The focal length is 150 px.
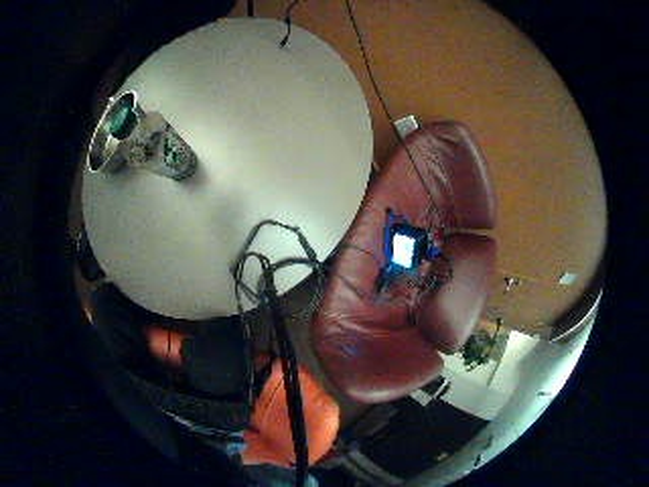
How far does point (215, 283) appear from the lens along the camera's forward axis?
26.6 cm

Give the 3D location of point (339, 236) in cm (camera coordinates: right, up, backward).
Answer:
(2.7, -0.5, -40.2)

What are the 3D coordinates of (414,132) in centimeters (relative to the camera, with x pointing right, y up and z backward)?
(31.5, 37.6, -45.0)

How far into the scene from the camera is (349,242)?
415 millimetres

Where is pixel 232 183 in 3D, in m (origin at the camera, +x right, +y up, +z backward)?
(-0.192, 0.101, -0.261)

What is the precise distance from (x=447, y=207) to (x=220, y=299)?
905 mm

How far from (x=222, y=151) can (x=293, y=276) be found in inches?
12.46

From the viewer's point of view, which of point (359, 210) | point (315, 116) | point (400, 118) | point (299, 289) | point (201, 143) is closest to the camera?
point (201, 143)

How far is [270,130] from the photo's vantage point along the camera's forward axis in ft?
0.901

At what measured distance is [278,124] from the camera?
11.00 inches

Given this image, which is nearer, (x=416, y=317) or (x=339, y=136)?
(x=339, y=136)

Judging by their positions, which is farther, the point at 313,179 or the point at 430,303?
the point at 430,303

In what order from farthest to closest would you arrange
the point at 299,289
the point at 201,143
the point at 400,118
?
1. the point at 299,289
2. the point at 400,118
3. the point at 201,143

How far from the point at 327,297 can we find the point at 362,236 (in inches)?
7.41

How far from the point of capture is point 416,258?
0.453 meters

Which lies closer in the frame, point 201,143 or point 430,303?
point 201,143

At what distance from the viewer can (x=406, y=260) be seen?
0.449m

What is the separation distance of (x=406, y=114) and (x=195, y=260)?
0.880 m

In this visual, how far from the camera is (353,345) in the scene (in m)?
0.331

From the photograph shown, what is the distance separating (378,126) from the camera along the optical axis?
64.0cm

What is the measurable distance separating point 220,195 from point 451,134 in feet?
2.289

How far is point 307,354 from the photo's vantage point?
1081 mm

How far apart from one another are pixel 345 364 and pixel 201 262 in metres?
0.383
